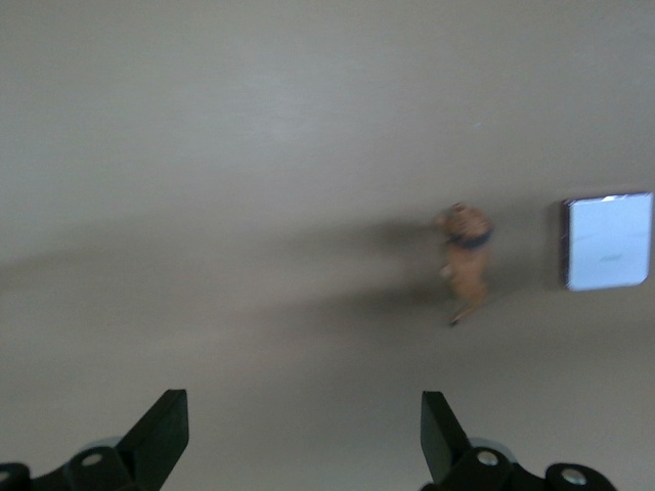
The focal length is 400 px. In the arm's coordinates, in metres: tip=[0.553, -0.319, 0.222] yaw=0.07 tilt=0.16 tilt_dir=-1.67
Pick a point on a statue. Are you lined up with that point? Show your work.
Statue: pixel (464, 260)
Where the gripper would land: (326, 256)
Gap right in the picture ≈ 0.120 m
Gap up in the picture ≈ 0.007 m
Picture right, in the arm's axes = (cos(yaw), sin(yaw)) = (cos(0.07), sin(0.07)) = (0.998, 0.070)
Picture up, in the arm's axes = (-sin(yaw), cos(yaw)) = (-0.070, 0.998)
Move = gap right × picture right + gap up × picture up = 0.120 × (0.998, 0.070) + 0.007 × (-0.070, 0.998) = (0.119, 0.015) m
Target = tip + move = (0.553, -0.319) + (0.119, 0.015) = (0.672, -0.304) m
Distance to move = √(0.119² + 0.015²) = 0.120 m
Lined up (within 0.02 m)? 0.120 ≥ 0.02, so no
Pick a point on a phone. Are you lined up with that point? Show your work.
Phone: pixel (606, 240)
Where the gripper would land: (326, 256)
Gap right in the picture ≈ 0.265 m
Gap up in the picture ≈ 0.013 m
Picture right, in the arm's axes = (cos(yaw), sin(yaw)) = (cos(0.07), sin(0.07)) = (0.998, 0.070)
Picture up, in the arm's axes = (-sin(yaw), cos(yaw)) = (-0.070, 0.998)
Move = gap right × picture right + gap up × picture up = 0.265 × (0.998, 0.070) + 0.013 × (-0.070, 0.998) = (0.264, 0.032) m
Target = tip + move = (0.553, -0.319) + (0.264, 0.032) = (0.817, -0.287) m
Distance to move = √(0.264² + 0.032²) = 0.266 m
Lined up (within 0.02 m)? 0.266 ≥ 0.02, so no
